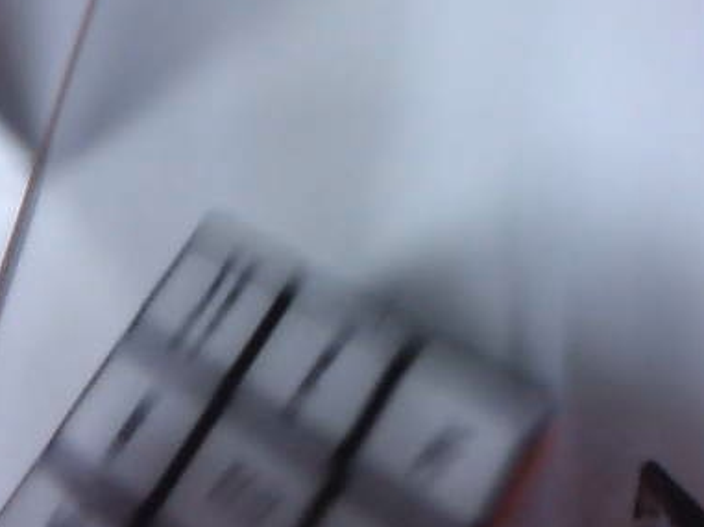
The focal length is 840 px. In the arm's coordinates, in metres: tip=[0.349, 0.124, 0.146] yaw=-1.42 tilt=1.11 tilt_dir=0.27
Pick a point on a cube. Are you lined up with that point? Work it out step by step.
Cube: pixel (265, 446)
Where the gripper would land if lowered straight down: (324, 482)
Offset right in the picture ≈ -0.007 m
Offset up in the picture ≈ 0.004 m
Picture right, in the arm's axes = (cos(yaw), sin(yaw)) = (cos(-1.42), sin(-1.42)) = (0.150, -0.989)
Picture up, in the arm's axes = (-sin(yaw), cos(yaw)) = (0.989, 0.150)
Move = offset right × picture right + offset up × picture up = -0.007 × (0.150, -0.989) + 0.004 × (0.989, 0.150) = (0.003, 0.008) m
Target = tip + move = (0.349, 0.124) + (0.003, 0.008) = (0.352, 0.132) m
Distance to move = √(0.003² + 0.008²) = 0.009 m
Lined up (within 0.02 m)? 0.009 < 0.02, so yes
